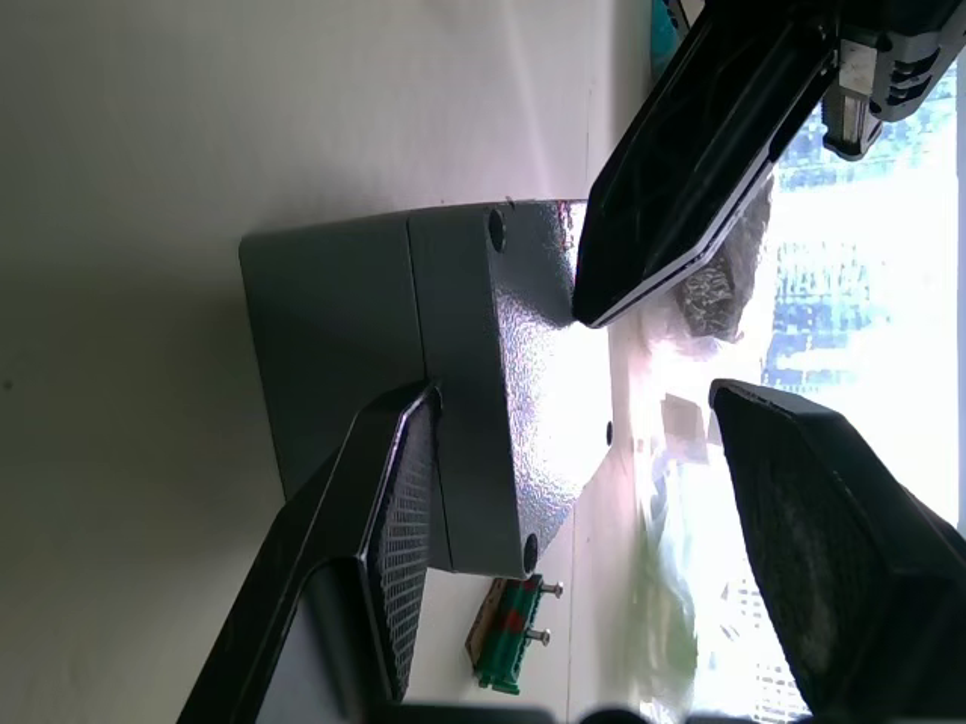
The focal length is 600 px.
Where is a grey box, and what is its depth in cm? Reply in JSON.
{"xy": [450, 294], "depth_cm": 10.2}
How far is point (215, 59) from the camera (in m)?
0.11
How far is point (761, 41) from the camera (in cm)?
10.8
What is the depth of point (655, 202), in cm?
11.3
